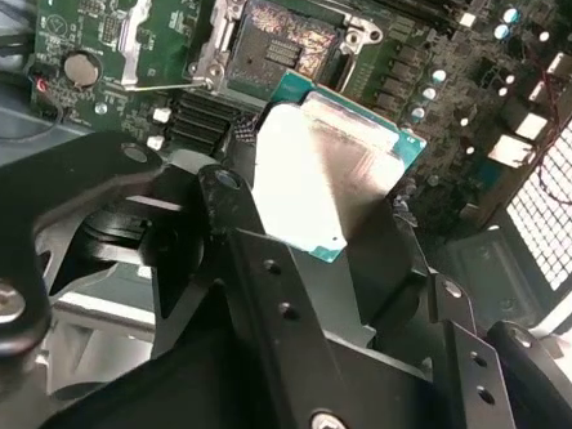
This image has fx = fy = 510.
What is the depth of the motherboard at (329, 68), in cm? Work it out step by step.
Real span ≈ 31.6 cm
Edge pixels: (32, 68), (571, 68)
Span in the image = 571 - 32 = 539 px
Distance from the camera = focal length · real span / span in the image = 510 · 31.6 / 539 = 29.9 cm
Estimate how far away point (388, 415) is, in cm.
7.8
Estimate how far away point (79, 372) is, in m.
0.39
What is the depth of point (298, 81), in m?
0.13
